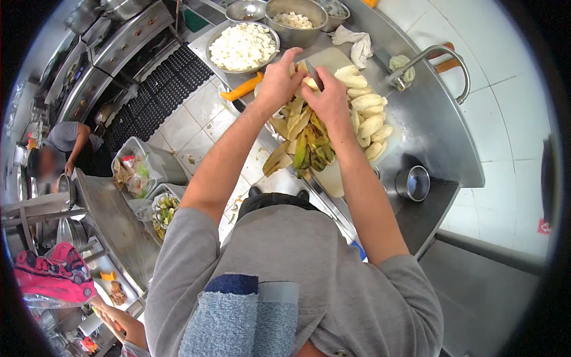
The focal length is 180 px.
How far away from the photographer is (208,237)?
0.806ft

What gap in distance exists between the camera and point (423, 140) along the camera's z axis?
626mm

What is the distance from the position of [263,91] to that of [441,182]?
0.945 meters

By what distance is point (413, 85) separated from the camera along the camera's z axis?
468 mm

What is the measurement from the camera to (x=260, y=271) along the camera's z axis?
0.722 ft

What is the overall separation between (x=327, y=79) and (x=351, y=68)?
25.3cm

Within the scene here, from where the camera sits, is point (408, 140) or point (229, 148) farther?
point (408, 140)

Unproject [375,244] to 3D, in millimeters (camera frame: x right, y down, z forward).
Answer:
(171, 112, 271)

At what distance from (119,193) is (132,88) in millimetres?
1024

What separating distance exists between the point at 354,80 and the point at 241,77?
12.95 inches

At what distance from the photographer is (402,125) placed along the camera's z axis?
2.234ft

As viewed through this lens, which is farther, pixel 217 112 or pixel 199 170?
pixel 217 112

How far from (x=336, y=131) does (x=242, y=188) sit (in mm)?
1038

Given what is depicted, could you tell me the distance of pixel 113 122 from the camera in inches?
44.16

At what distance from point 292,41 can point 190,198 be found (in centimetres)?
52.0

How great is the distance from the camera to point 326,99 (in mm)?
305

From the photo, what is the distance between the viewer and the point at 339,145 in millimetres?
329

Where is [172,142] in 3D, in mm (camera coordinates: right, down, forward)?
(-818, -293, 1233)

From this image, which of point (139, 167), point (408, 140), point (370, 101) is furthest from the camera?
point (139, 167)

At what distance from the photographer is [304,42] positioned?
44.1 centimetres

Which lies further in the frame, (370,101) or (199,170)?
(370,101)

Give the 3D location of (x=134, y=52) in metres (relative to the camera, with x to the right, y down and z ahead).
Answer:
(-1.033, -0.929, 0.755)

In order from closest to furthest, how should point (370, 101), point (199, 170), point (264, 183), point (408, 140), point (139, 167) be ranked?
point (199, 170), point (370, 101), point (408, 140), point (139, 167), point (264, 183)
